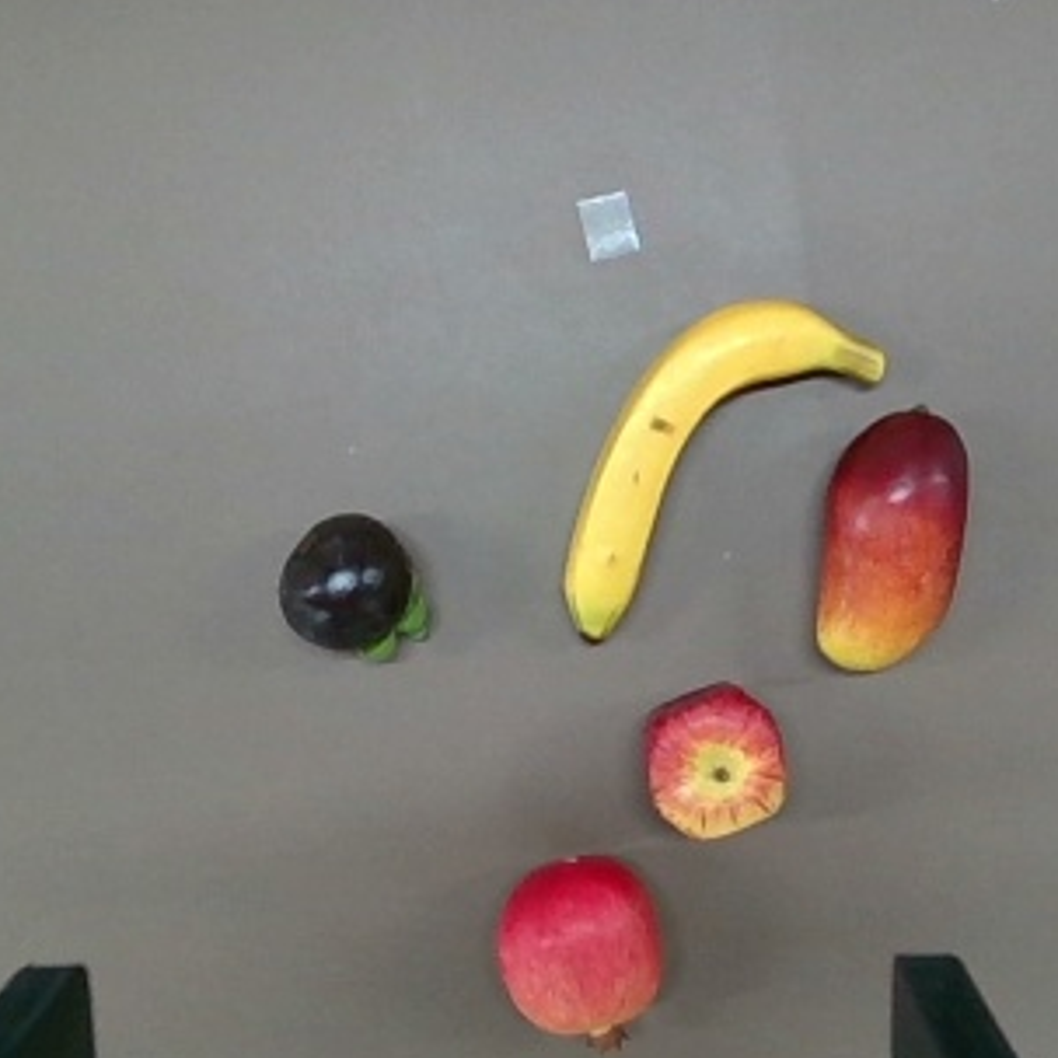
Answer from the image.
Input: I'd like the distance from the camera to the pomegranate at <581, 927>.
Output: ~59.9 cm
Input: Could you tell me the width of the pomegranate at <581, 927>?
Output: ~7.2 cm
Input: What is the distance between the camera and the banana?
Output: ~62.1 cm
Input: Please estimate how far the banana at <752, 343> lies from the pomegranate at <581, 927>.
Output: ~27.3 cm
